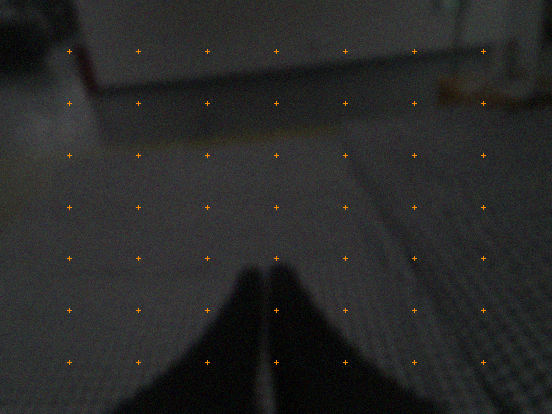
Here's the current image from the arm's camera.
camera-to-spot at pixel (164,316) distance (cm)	76
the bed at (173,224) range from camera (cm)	106
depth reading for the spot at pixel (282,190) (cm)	117
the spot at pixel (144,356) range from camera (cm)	69
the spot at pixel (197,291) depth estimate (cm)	82
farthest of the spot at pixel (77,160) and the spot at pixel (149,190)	spot at pixel (77,160)
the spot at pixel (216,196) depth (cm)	118
